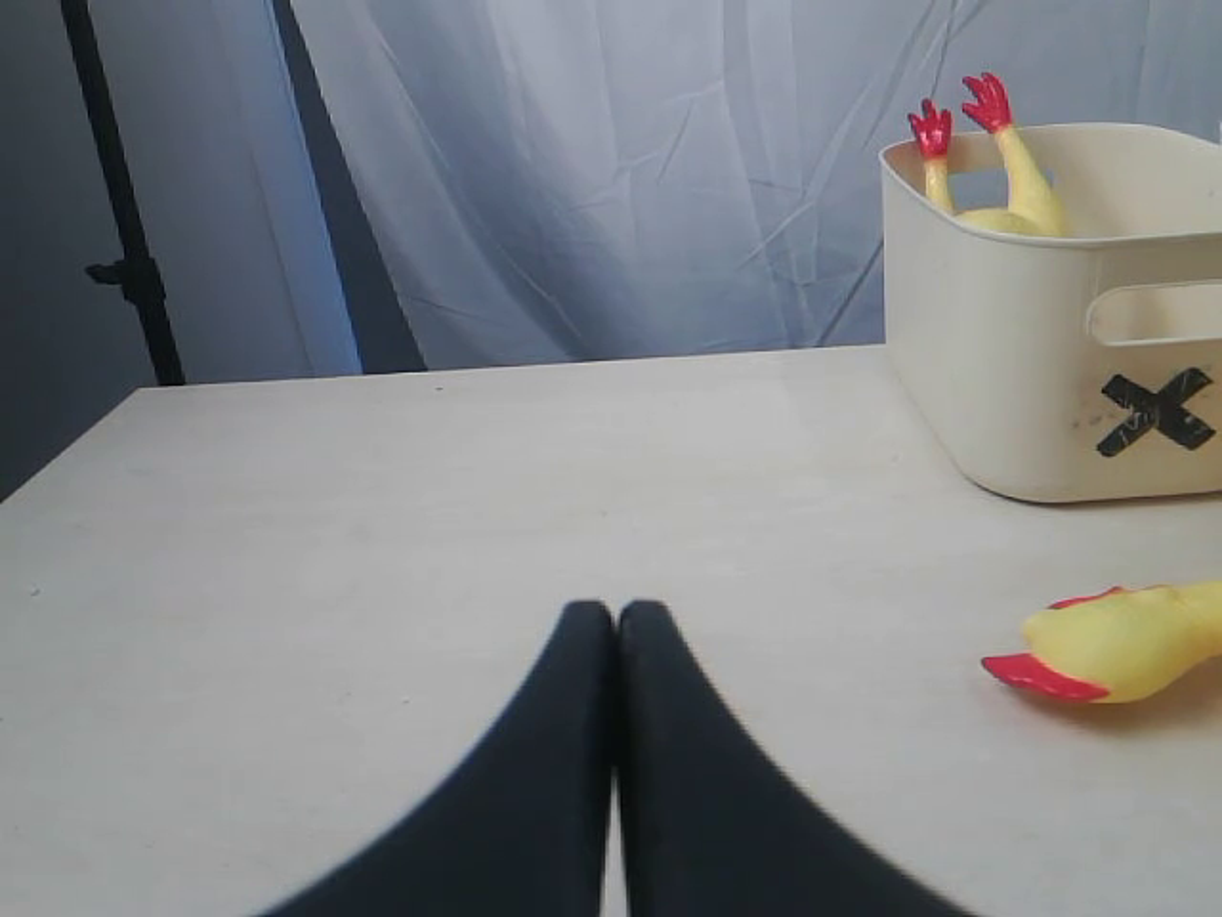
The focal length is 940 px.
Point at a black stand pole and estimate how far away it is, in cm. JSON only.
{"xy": [138, 276], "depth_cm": 80.9}
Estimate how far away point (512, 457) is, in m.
0.60
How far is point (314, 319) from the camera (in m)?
1.11
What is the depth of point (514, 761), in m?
0.08
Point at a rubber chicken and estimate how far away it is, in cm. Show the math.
Pixel: (1117, 644)
Edge pixels: (1100, 595), (1106, 702)
Size in the image = √((1106 - 1100)² + (702 - 595)²) = 107 px
Real size ≈ 4.2 cm
Distance from the camera = focal length × real size / size in the image = 940 × 4.2 / 107 = 36.9 cm
